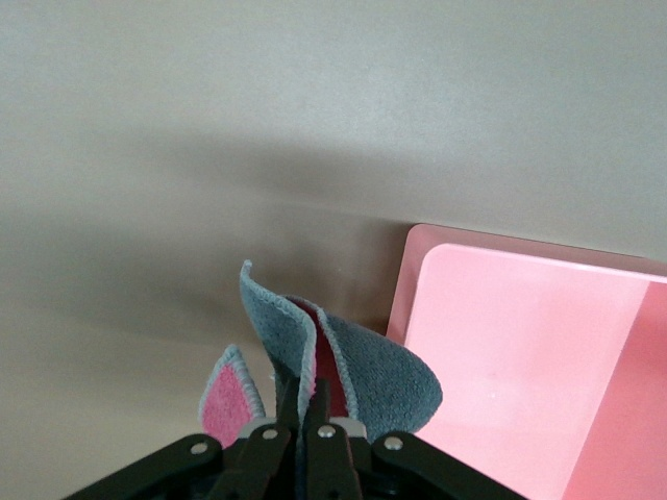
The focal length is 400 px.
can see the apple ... No
the cloth at column 360, row 368 depth estimate ... 170 mm
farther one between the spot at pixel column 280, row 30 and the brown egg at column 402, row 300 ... Not in this picture
